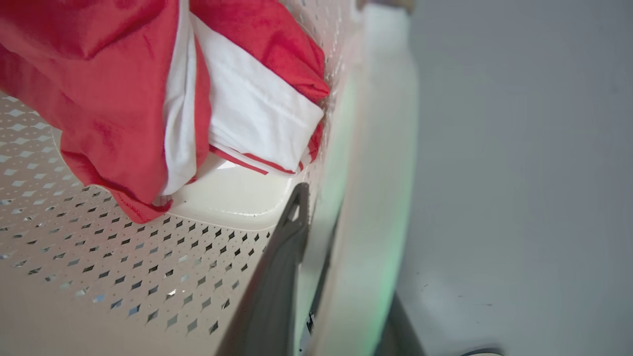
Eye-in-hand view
Work out which of the point at 178,81 and the point at 155,173 is closer to the camera. Tell me briefly. -> Closer: the point at 178,81
Quick one: depth of the point at 172,121? Tell me briefly. -> Roughly 203 mm.
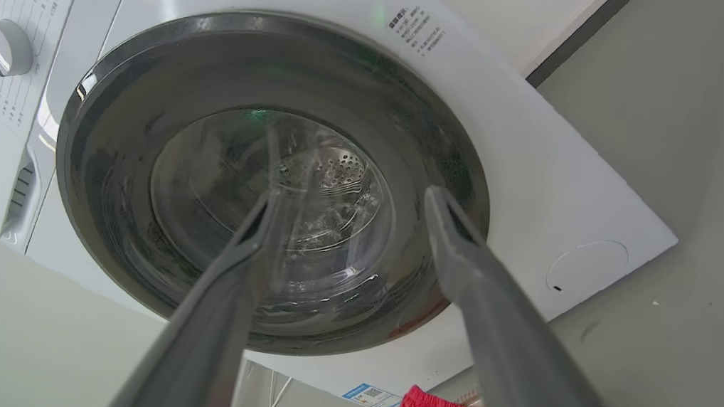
Work out which of the point at 166,54 and the point at 69,244 is closer to the camera. Tell me briefly. -> Closer: the point at 166,54
Quick one: depth of the point at 621,71? Tell me briefly. -> Roughly 749 mm.
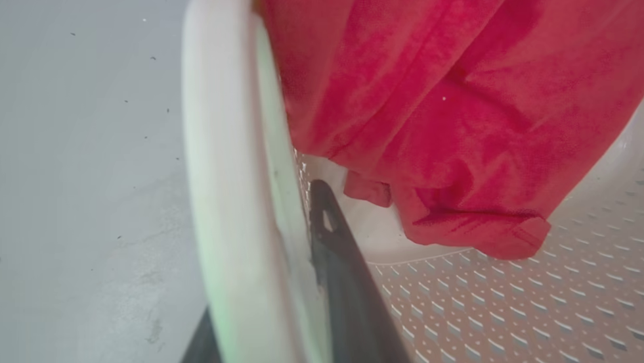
Quick one: depth of the point at 501,219? Tell me briefly. -> Roughly 214 mm.
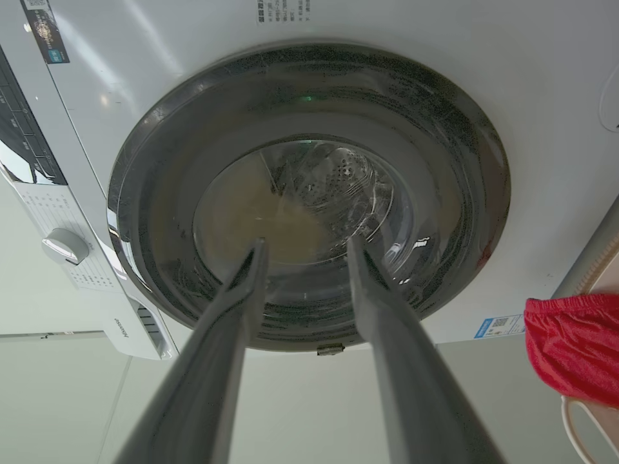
Quick one: depth of the point at 599,309? Tell me briefly. -> Roughly 383 mm.
